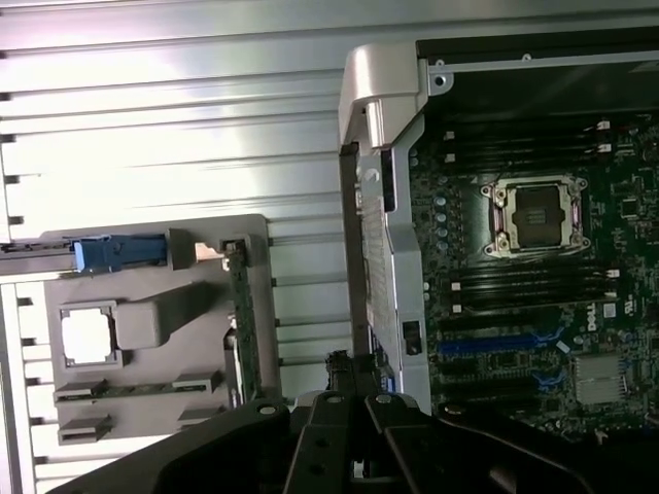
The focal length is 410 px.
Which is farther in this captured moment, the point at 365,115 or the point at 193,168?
the point at 193,168

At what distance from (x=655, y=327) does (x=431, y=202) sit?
0.820 ft

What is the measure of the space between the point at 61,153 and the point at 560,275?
49.7cm

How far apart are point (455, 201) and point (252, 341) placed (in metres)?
0.225

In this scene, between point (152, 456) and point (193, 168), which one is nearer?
point (152, 456)

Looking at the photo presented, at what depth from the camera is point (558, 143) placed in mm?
376

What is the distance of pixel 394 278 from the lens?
0.757 ft

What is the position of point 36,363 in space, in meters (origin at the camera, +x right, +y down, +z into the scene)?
(-0.291, 0.111, 0.399)

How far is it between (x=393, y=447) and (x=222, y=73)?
391 mm

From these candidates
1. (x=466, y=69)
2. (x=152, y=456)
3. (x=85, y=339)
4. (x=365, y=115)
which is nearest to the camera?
(x=152, y=456)

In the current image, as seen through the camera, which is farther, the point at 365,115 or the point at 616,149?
the point at 616,149

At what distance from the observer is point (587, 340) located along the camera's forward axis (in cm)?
38.6

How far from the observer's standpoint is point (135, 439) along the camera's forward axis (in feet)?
1.316

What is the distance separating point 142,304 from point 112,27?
0.301m

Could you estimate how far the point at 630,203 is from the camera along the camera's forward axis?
15.00 inches

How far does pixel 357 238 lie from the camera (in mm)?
380

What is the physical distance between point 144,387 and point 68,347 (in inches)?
3.12

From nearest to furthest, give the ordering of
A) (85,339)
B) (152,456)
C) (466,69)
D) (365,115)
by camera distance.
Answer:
1. (152,456)
2. (466,69)
3. (365,115)
4. (85,339)

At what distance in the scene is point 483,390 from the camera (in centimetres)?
38.5

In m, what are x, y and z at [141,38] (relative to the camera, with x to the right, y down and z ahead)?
(-0.181, -0.208, 0.389)

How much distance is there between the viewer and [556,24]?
386mm

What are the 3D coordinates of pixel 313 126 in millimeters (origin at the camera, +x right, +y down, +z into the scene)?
(-14, -122, 393)

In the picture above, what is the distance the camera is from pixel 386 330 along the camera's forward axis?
27.5 cm
